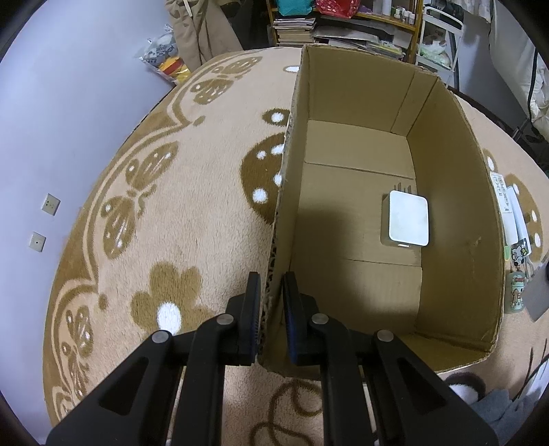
Can you measure the surface at x=229, y=400 to the surface at x=412, y=184?
A. 6.4 cm B. 13.9 cm C. 30.1 cm D. 3.0 cm
C
How far away from the viewer does the surface at x=229, y=400 sit?
A. 15.2 cm B. 7.1 cm C. 3.3 cm
A
the depth at the surface at x=115, y=178?
A. 20.6 cm B. 29.0 cm
B
Find the distance between the surface at x=115, y=178 and the surface at x=344, y=185.
A. 60.6 cm B. 35.9 cm
B
Work out how far the surface at x=396, y=200 is from the camera's viewpoint.
A. 17.5 cm B. 9.9 cm
A
Give the 3D distance separating the surface at x=396, y=200 and the surface at x=339, y=226.
A. 1.6 cm B. 3.2 cm C. 6.3 cm
C
So how far away from us is the surface at x=139, y=335 in this picture?
A. 18.3 cm B. 140.3 cm C. 36.1 cm D. 71.2 cm
A
What depth does the camera see the surface at x=344, y=185 at?
A. 20.8 cm B. 31.3 cm C. 47.0 cm D. 13.8 cm
A
